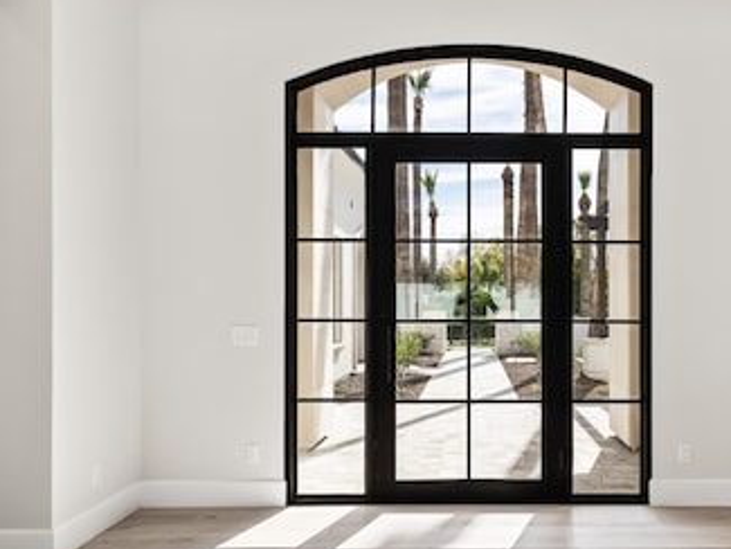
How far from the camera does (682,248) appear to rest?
515cm

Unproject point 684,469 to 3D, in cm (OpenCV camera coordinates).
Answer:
(183, 112, 515)

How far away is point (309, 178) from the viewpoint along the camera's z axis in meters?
5.51

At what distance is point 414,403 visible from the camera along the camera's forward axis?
5.39 metres

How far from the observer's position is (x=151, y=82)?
5.49 m

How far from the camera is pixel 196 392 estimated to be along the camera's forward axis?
5437 millimetres

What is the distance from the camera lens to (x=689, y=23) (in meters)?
5.19

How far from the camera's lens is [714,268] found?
16.8ft

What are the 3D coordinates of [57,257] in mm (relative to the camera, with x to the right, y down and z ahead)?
(-1390, -75, 4429)

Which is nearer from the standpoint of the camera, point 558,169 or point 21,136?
point 21,136

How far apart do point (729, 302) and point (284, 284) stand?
8.35 feet

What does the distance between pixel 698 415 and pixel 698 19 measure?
227 centimetres

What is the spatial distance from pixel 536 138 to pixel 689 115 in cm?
88

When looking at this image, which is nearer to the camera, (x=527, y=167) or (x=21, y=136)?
(x=21, y=136)

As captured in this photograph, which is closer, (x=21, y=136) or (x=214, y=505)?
(x=21, y=136)

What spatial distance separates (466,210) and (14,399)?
255 centimetres

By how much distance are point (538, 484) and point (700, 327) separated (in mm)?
1300

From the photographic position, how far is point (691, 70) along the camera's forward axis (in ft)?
17.0

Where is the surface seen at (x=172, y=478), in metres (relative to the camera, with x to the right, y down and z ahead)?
(-1.09, 1.16, 5.43)

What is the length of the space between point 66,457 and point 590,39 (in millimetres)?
3552

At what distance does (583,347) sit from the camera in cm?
531
